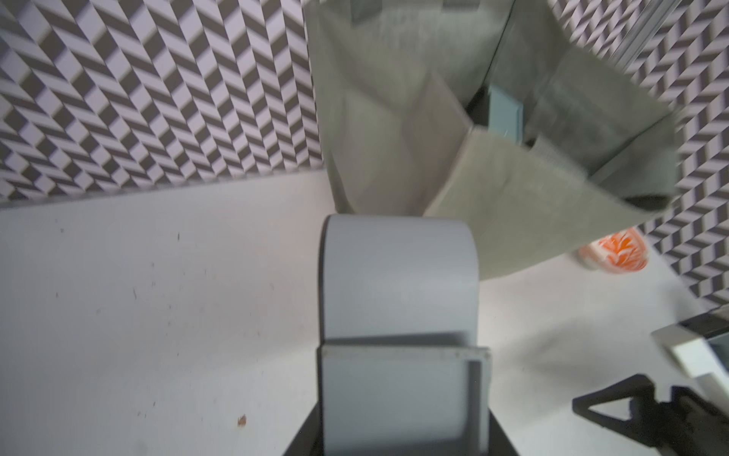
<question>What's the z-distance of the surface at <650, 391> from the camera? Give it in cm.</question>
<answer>25.5 centimeters</answer>
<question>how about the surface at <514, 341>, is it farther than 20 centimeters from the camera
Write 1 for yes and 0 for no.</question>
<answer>1</answer>
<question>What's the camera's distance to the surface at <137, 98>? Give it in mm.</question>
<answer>395 millimeters</answer>
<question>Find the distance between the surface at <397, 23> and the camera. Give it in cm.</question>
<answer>27.9 centimeters</answer>
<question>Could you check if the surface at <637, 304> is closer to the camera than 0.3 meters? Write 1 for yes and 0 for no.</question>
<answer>0</answer>
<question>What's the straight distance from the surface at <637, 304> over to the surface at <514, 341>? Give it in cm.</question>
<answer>26.2 centimeters</answer>
